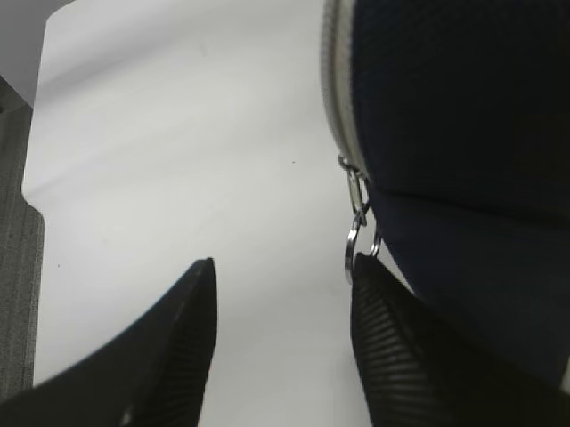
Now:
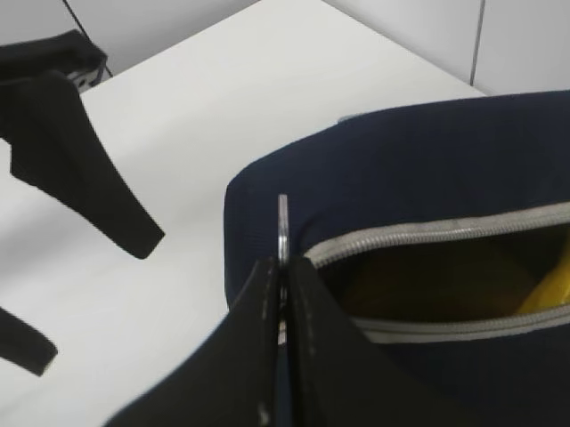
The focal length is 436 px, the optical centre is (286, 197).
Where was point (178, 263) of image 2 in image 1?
[269, 73]
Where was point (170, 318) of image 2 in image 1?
[257, 120]
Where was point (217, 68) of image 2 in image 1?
out of view
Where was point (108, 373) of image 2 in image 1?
[180, 172]
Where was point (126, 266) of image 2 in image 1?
[207, 81]
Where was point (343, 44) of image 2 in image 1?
out of view
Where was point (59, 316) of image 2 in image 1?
[131, 127]
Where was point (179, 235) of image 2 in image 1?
[271, 50]
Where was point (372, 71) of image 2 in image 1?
out of view
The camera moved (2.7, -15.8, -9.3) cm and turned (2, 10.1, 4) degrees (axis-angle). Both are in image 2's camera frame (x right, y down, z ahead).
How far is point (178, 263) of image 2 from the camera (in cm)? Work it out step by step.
Same point in image 1: (269, 73)
Lens distortion: small
With the camera's turn undone = (269, 73) rotated by (-2, -10.1, -4) degrees = (183, 91)
Disparity in y = 91 − 263 = -172 px
Pixels from centre = 91 − 197 = -106 px
Depth = (focal length × move down − pixels from centre × move ahead) / disparity = (436 × (-15.8) − (-106) × (-9.3)) / (-172) = (-6888.8 − 985.8) / (-172) = -7874.6 / (-172) = 45.8 cm
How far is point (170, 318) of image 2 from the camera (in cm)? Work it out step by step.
Same point in image 1: (257, 120)
Lens distortion: small
With the camera's turn undone = (257, 120) rotated by (-2, -10.1, -4) degrees = (174, 139)
Disparity in y = 139 − 318 = -179 px
Pixels from centre = 139 − 197 = -58 px
Depth = (focal length × move down − pixels from centre × move ahead) / disparity = (436 × (-15.8) − (-58) × (-9.3)) / (-179) = (-6888.8 − 539.4) / (-179) = -7428.2 / (-179) = 41.5 cm
